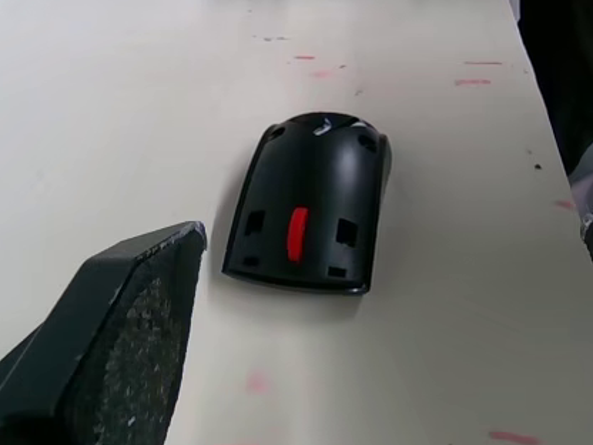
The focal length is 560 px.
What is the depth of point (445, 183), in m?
0.264
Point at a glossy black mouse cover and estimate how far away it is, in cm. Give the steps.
Pixel: (308, 206)
Edge pixels: (243, 189), (378, 212)
Size in the image = sqrt((378 - 243)^2 + (212 - 189)^2) = 137 px
True size ≈ 5.6 cm
Distance = focal length * true size / size in the image = 560 * 5.6 / 137 = 22.9 cm
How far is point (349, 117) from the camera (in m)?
0.259
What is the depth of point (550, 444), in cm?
17.9
